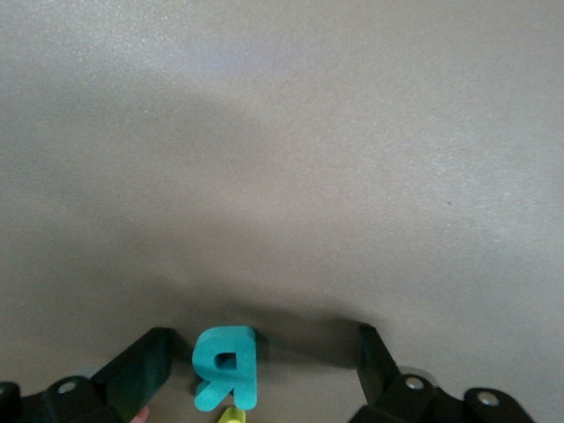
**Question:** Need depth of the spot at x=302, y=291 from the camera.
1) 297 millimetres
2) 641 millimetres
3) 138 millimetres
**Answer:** 3

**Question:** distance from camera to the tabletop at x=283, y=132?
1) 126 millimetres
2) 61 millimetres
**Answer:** 1

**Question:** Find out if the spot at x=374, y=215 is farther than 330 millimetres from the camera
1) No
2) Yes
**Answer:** 1

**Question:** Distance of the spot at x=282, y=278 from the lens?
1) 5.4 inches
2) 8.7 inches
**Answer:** 1

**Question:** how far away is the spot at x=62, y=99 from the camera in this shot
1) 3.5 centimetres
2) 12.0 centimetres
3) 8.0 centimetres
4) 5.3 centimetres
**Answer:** 2

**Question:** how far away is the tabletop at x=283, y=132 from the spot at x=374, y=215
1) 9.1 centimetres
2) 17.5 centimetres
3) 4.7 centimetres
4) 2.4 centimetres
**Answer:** 3

